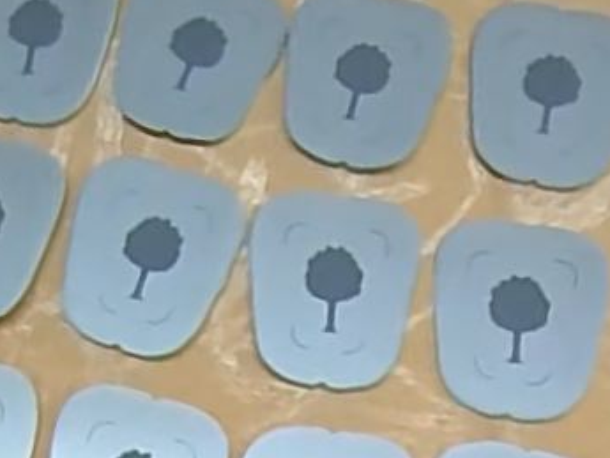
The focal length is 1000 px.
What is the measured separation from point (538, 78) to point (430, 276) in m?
0.048

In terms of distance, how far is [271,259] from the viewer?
0.669 feet

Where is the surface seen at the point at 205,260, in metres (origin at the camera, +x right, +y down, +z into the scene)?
(-0.020, 0.006, 0.203)

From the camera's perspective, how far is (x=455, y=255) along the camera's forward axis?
0.684 ft

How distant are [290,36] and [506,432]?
93 millimetres

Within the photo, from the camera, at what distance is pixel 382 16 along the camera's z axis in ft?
0.708

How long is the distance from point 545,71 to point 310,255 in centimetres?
6.4

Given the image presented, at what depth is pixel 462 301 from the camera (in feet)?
0.677

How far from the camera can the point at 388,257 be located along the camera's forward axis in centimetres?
20.6

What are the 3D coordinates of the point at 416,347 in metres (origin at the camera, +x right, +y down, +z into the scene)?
(0.022, 0.024, 0.205)

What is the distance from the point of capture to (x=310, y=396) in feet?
0.657

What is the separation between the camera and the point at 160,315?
20.0 cm

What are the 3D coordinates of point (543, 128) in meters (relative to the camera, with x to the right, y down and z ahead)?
(0.050, -0.021, 0.214)

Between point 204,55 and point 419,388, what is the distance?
0.083m

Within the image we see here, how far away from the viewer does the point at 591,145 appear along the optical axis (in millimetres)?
213

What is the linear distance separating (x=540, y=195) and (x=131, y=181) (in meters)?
0.085

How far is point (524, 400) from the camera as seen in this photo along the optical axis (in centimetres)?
20.2

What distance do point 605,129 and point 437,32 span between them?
0.132ft
